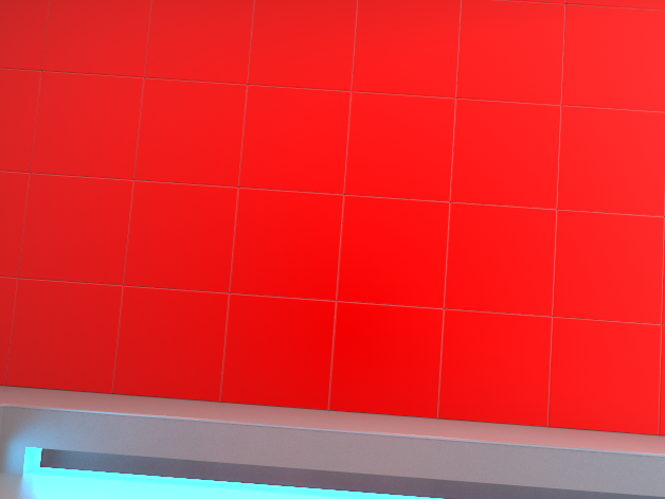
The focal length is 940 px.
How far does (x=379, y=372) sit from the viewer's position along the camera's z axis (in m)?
4.35

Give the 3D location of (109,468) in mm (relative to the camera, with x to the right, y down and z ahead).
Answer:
(-878, 861, 3739)

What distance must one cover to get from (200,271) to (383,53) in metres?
1.36

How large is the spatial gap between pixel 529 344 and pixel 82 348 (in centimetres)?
207

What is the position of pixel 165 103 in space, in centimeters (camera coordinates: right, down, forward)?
(-80, -70, 447)

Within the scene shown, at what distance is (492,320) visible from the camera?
436 cm

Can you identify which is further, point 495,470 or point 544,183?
point 544,183

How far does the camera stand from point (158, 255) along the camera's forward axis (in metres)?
4.41

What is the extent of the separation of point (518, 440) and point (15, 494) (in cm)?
184

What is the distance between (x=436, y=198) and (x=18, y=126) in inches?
79.7

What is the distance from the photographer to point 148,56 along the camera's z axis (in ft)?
14.7

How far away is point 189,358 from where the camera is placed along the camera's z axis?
437cm

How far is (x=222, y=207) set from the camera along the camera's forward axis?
174 inches

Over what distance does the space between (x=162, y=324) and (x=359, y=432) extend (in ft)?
4.18

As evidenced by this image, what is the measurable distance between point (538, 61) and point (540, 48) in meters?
0.07

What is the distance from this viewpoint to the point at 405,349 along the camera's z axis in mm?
4350

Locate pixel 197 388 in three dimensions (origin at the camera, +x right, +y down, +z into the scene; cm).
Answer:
(-62, 64, 435)

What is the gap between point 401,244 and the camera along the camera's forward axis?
4.39 metres

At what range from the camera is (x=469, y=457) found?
3521 mm

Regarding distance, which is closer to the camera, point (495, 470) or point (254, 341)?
point (495, 470)
